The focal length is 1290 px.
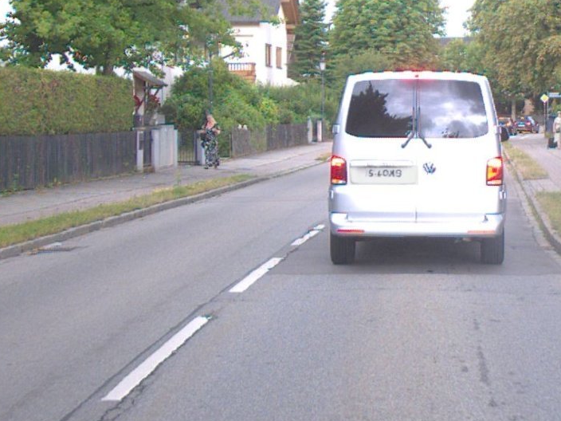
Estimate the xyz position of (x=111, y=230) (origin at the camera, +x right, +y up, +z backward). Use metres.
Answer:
(-2.40, -0.26, -18.86)

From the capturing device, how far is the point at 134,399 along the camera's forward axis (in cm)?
720

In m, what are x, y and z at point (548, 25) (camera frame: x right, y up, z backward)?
(13.57, 8.95, -64.05)

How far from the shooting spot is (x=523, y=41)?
64478mm

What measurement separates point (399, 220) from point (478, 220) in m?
0.78

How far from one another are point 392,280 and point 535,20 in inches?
1972

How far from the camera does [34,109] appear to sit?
2617 cm

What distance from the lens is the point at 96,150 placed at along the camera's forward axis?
30.3 metres

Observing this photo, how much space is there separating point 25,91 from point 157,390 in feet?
61.9

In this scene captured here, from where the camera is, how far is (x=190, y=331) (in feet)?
31.3

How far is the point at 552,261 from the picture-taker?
13.3 metres

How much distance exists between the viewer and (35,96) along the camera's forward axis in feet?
85.5

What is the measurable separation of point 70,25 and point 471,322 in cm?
2075

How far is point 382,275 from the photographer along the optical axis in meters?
12.6

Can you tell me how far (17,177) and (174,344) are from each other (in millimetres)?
16201

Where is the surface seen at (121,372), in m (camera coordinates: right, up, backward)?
(-0.95, -0.93, -8.02)

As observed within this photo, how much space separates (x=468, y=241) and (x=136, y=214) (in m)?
9.36

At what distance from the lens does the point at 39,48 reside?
33581mm
